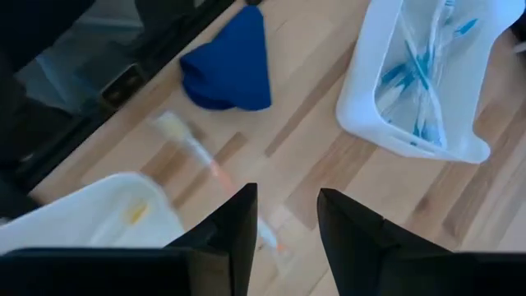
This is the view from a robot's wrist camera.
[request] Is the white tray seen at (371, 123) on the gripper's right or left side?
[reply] Right.
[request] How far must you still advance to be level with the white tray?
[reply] 14.6 cm.
